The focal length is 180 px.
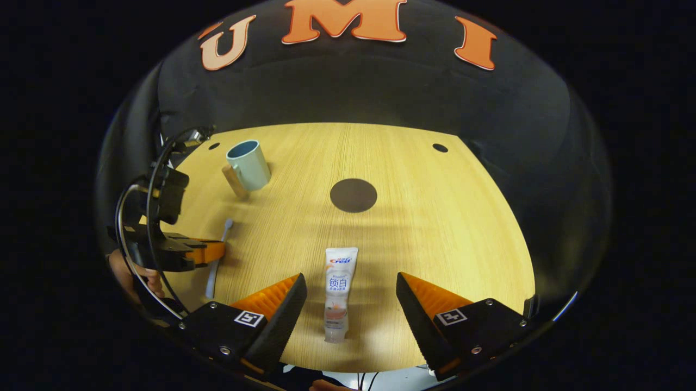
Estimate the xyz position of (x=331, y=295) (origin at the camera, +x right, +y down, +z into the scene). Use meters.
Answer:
(-0.020, 0.128, 0.179)

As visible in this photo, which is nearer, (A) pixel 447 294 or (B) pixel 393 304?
(A) pixel 447 294

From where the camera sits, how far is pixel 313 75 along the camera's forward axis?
15.30 inches

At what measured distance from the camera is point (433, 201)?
1.005 feet

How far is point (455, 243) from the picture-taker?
0.24m

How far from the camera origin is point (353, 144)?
1.462 feet

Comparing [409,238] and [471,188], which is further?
[471,188]

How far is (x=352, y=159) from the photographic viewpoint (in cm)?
39.8

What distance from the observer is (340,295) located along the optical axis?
178 millimetres

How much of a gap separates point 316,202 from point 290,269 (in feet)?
0.46

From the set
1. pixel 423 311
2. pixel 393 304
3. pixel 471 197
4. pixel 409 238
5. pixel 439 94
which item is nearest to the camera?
pixel 423 311

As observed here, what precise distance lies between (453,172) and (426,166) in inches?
2.89

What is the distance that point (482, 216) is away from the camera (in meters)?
0.28

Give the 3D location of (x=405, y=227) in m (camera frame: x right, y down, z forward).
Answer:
(0.092, 0.051, 0.269)

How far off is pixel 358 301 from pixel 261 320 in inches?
6.34

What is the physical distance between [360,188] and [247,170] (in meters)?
0.22

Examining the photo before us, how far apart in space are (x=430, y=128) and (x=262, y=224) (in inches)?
23.30

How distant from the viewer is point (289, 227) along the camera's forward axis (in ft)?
0.89

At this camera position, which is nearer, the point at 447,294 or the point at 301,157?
the point at 447,294

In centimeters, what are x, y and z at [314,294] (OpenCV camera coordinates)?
(-4.6, 14.2, 19.7)

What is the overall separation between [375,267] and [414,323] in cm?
14.4

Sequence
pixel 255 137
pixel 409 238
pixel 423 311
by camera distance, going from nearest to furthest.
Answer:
pixel 423 311
pixel 409 238
pixel 255 137

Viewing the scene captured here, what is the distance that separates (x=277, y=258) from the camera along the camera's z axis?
234mm
